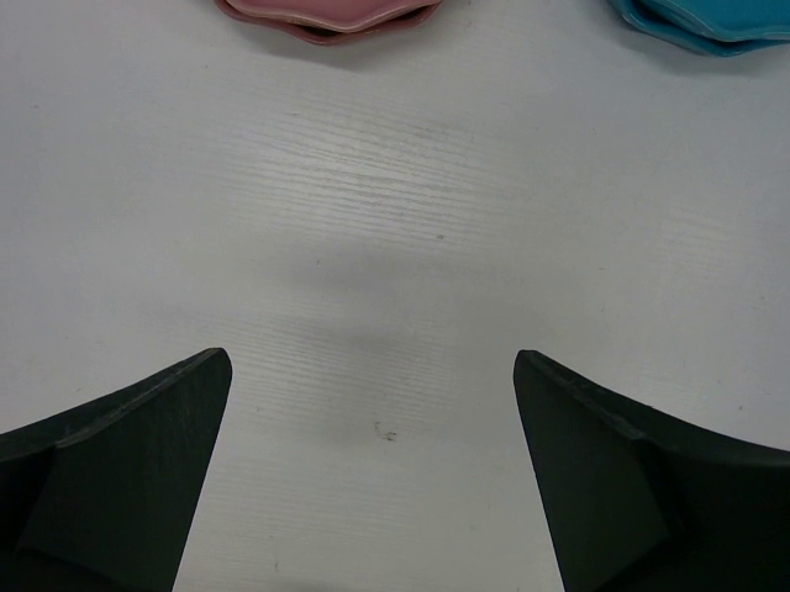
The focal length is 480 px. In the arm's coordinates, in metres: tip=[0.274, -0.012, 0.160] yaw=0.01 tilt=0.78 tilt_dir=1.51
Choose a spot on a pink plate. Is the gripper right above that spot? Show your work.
Pink plate: at (314, 30)
Spot straight below the gripper: (365, 306)
Error right in the image ~ -0.026 m
Error up in the image ~ 0.150 m
Image right, in the arm's axes = (cos(yaw), sin(yaw)) = (cos(0.01), sin(0.01)) = (1.000, 0.010)
Image up, in the arm's axes = (-sin(yaw), cos(yaw)) = (-0.010, 1.000)
Move = error right * image right + error up * image up = -0.026 * (1.000, 0.010) + 0.150 * (-0.010, 1.000) = (-0.028, 0.150) m
New position = tip + move = (0.274, -0.012) + (-0.028, 0.150) = (0.246, 0.138) m
Length of the move = sqrt((-0.028)**2 + 0.150**2) = 0.153 m
Lined up (within 0.02 m)? 0.153 >= 0.02, so no
